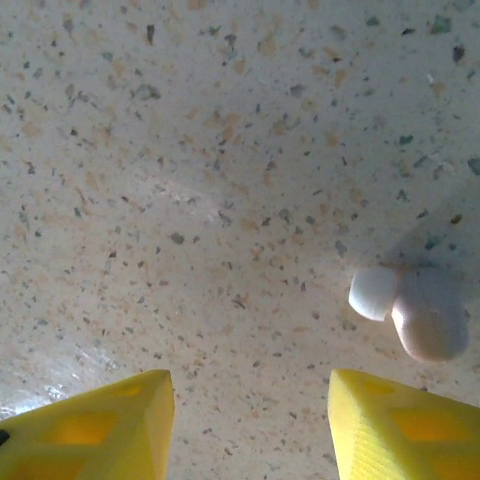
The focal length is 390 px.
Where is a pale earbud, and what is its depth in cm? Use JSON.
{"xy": [421, 300], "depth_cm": 8.9}
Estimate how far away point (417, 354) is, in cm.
9.2
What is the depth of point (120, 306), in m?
0.12
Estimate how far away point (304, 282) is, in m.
0.10
